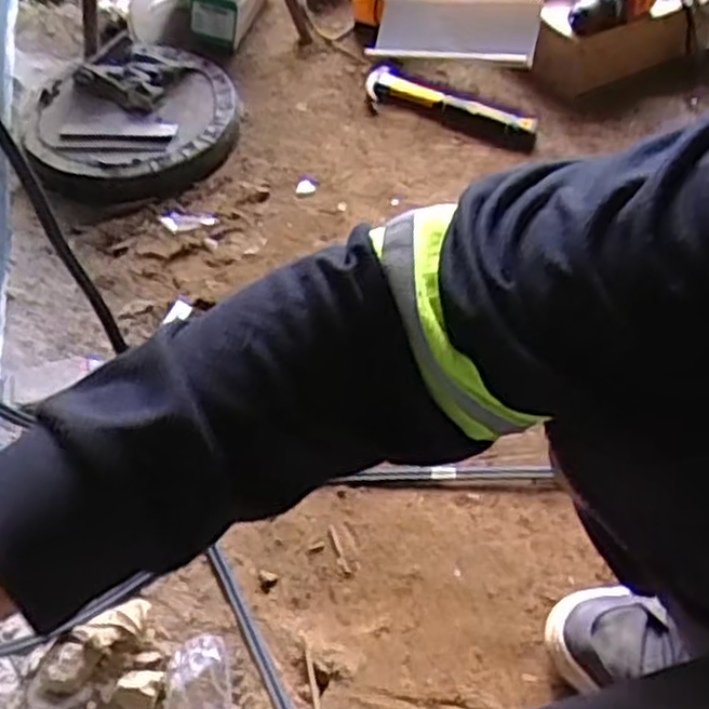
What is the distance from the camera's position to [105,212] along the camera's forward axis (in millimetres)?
1097

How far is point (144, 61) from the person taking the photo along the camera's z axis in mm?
1186

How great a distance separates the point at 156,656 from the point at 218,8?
923 mm

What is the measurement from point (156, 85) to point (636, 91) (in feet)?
2.24

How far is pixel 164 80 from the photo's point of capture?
1.17 m

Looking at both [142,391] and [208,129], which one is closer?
[142,391]

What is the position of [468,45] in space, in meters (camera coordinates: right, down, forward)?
(0.160, -0.433, 1.179)

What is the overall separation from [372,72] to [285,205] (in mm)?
272

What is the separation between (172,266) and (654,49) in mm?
753

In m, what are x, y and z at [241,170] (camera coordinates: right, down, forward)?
(-0.151, -0.247, 1.120)

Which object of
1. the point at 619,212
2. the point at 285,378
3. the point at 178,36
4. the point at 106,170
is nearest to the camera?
the point at 619,212

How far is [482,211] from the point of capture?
0.34 meters

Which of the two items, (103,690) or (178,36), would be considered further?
(178,36)

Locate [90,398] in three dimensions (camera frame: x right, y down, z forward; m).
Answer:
(-0.104, 0.017, 0.328)

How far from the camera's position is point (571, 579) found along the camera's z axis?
734 millimetres

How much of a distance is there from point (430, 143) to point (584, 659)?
2.351ft

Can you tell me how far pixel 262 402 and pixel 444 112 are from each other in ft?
2.91

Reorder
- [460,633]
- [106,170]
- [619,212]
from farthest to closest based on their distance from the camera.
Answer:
1. [106,170]
2. [460,633]
3. [619,212]

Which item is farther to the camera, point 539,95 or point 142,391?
point 539,95

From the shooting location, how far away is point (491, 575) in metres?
0.74

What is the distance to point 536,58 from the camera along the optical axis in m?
1.11

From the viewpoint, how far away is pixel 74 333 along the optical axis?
96.6 centimetres

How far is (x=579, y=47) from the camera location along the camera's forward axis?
1.14 m
